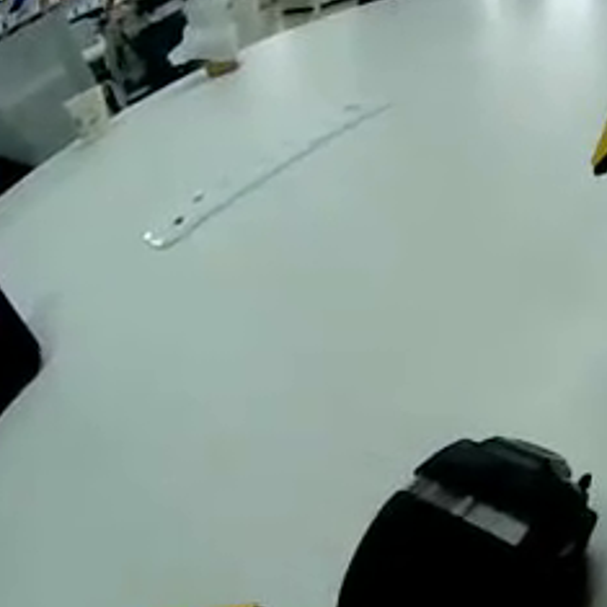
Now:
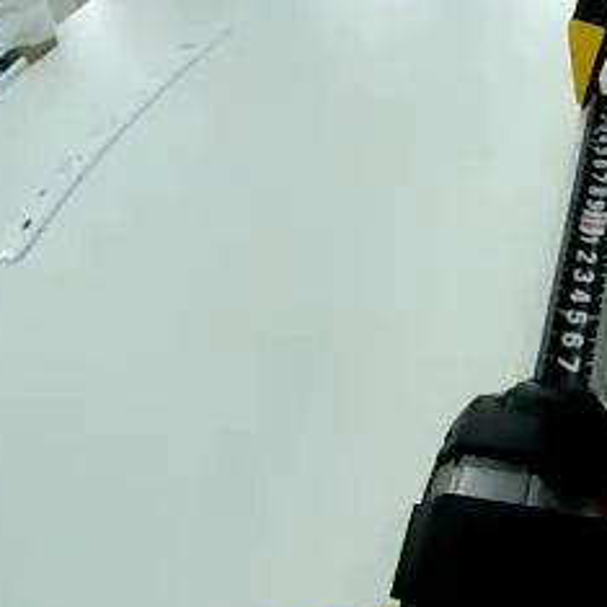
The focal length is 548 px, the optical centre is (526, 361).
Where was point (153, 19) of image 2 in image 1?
[331, 70]
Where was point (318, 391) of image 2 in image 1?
[390, 423]
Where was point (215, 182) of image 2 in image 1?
[354, 234]
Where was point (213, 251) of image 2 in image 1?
[337, 290]
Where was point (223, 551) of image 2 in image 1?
[270, 522]
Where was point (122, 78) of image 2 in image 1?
[293, 117]
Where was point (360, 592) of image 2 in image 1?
hidden
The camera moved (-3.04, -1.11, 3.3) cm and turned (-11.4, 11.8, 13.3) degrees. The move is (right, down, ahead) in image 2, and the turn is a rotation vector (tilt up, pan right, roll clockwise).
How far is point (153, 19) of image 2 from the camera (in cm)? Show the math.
Same point in image 1: (331, 70)
Lens distortion: too large to triangulate
Depth: about 46.6 cm
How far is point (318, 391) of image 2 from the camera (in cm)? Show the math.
Same point in image 1: (390, 423)
Lens distortion: too large to triangulate
Depth: about 20.6 cm
